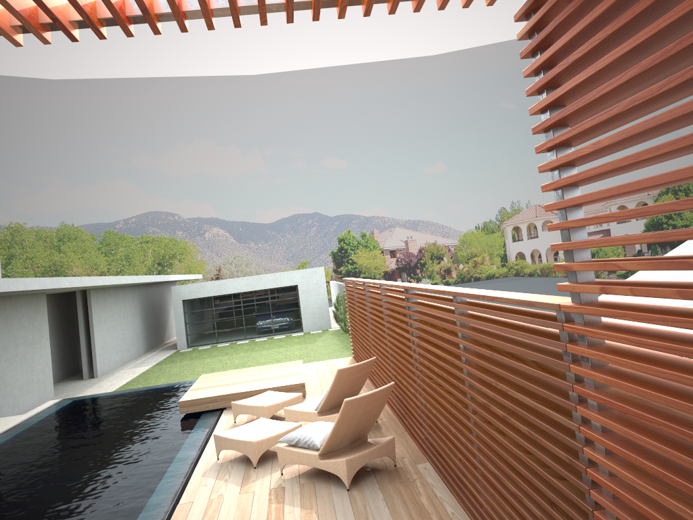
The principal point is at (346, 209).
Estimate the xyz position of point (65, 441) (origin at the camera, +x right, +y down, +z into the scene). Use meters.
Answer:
(-4.11, 3.40, 8.77)

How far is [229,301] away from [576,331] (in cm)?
2528

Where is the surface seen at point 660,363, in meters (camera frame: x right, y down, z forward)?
(1.03, 0.50, 1.97)

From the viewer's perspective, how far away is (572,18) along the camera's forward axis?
224cm

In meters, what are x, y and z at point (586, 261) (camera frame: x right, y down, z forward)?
(0.95, 0.21, 2.37)

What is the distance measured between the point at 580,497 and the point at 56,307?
21.6 meters

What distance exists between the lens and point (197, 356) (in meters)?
22.7

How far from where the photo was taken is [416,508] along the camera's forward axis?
15.9 feet

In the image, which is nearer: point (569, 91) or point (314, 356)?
point (569, 91)

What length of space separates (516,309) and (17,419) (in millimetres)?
10855

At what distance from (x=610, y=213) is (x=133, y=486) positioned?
239 inches

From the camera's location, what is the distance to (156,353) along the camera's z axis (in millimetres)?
25917

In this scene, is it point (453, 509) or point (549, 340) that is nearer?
point (549, 340)

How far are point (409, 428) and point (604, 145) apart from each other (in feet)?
18.0

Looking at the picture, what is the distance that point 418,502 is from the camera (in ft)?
16.3

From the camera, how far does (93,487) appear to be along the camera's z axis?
6497 mm

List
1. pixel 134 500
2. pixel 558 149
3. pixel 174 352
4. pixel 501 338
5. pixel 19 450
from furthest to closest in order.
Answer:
pixel 174 352 > pixel 19 450 > pixel 134 500 > pixel 501 338 > pixel 558 149

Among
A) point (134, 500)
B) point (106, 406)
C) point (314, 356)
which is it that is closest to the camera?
point (134, 500)

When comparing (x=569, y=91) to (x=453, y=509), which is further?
(x=453, y=509)

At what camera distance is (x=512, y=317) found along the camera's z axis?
3.13 meters

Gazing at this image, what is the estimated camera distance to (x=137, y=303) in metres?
26.1

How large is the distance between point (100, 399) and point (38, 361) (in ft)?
15.6

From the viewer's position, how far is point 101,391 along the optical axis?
55.6 feet
